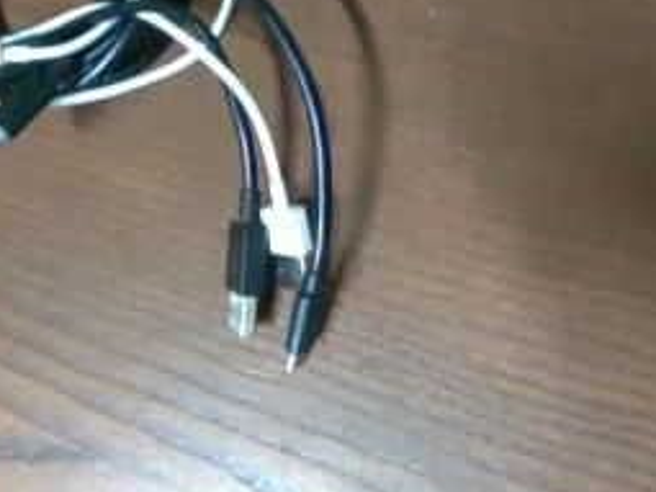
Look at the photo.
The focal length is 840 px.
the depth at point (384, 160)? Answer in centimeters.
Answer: 25.2
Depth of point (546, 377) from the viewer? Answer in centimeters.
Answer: 23.3
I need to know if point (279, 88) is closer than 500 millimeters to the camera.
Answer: Yes.
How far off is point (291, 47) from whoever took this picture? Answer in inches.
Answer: 9.3
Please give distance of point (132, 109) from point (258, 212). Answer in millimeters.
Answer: 61
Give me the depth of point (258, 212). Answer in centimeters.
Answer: 24.7
